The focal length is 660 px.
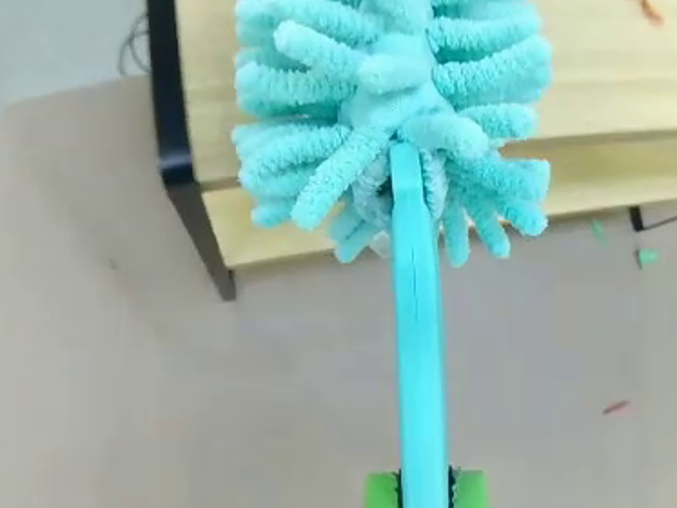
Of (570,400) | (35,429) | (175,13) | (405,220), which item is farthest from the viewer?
(570,400)

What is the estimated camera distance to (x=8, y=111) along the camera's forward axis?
55.4 centimetres

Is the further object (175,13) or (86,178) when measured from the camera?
(86,178)

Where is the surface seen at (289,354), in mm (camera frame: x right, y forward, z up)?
(-42, 549, -84)

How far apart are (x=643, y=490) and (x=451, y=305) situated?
268 millimetres

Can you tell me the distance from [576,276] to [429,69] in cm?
49.5

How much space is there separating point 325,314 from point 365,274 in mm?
49

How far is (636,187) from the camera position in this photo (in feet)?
1.423

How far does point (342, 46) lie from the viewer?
14.0 cm

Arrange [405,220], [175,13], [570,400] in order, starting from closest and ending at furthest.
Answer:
[405,220], [175,13], [570,400]

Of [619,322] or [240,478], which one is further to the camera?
[619,322]

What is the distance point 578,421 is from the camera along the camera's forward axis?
567mm

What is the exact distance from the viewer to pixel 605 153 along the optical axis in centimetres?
43.4

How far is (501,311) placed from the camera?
577 millimetres

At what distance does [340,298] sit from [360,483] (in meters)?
0.160

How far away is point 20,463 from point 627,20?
0.548m

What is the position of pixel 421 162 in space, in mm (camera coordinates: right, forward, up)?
(18, 144, 20)

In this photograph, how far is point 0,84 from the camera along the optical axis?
1.412 metres

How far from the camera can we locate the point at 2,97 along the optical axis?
1.408 meters

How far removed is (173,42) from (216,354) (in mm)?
360

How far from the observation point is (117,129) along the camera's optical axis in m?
0.563

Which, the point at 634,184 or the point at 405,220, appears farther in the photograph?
the point at 634,184

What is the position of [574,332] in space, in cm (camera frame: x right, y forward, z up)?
(21.9, 58.1, -7.1)
